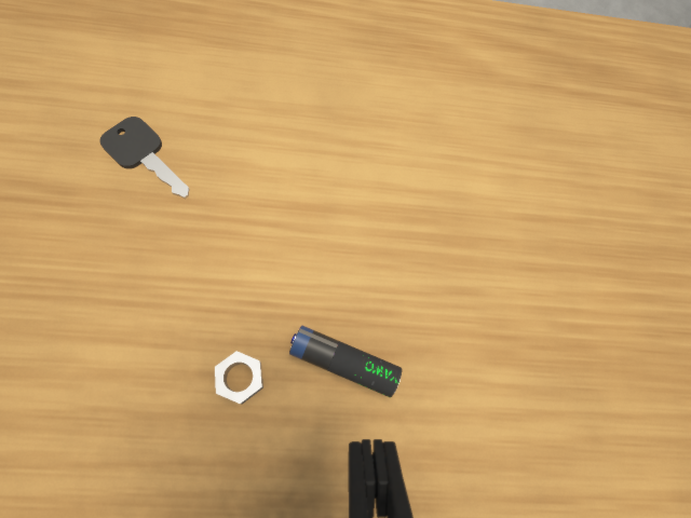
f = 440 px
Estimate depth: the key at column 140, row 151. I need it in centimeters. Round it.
23 centimeters

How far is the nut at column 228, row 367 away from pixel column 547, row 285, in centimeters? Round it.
17 centimeters

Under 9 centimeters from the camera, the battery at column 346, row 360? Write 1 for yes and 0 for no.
0

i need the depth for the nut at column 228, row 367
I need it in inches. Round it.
7 inches

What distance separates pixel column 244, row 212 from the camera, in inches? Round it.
9 inches

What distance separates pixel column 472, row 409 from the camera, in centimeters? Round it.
20 centimeters

